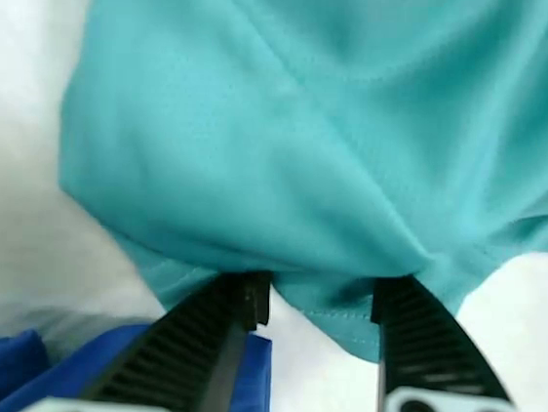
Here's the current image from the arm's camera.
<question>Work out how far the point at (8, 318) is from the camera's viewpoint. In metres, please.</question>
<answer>0.108</answer>
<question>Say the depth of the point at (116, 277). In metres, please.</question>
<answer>0.108</answer>
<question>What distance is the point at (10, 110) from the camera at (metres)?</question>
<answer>0.084</answer>
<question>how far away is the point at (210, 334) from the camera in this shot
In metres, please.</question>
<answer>0.099</answer>
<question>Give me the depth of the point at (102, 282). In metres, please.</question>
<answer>0.108</answer>
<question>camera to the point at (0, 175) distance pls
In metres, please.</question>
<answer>0.089</answer>
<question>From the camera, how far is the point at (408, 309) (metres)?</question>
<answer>0.104</answer>
